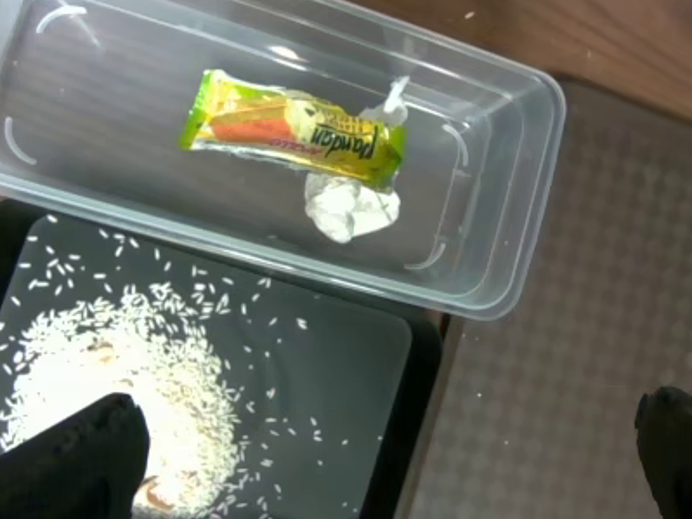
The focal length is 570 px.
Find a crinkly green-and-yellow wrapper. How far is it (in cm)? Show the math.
Position in the image: (257, 122)
Edges: (193, 107), (403, 152)
Apparent size = sqrt((403 - 193)^2 + (152 - 107)^2) = 215 px
Real size ≈ 13.2 cm
Depth = focal length * real size / apparent size = 570 * 13.2 / 215 = 35.0 cm
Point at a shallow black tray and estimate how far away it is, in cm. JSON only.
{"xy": [373, 342], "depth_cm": 37.5}
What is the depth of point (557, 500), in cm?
39.2
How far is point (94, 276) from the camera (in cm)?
34.6
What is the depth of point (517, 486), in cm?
38.7
